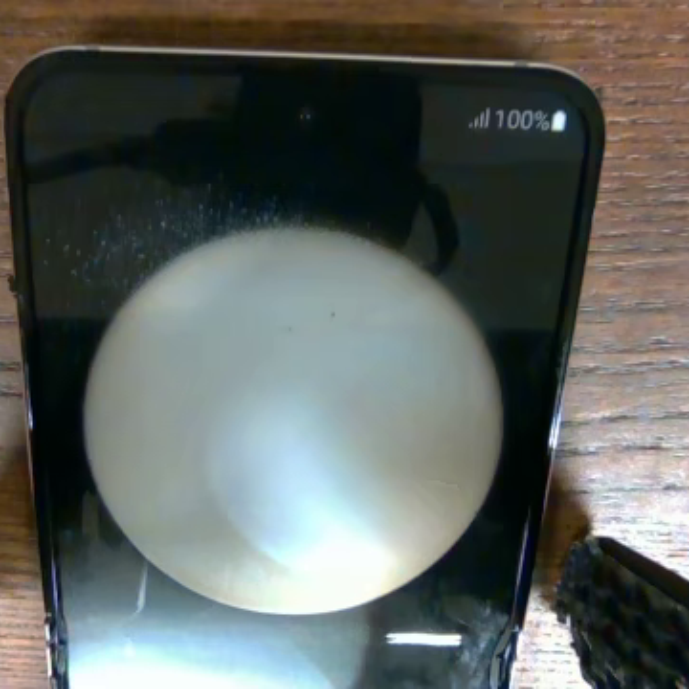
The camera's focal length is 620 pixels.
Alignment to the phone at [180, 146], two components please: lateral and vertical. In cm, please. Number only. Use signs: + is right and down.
(-1, -6)
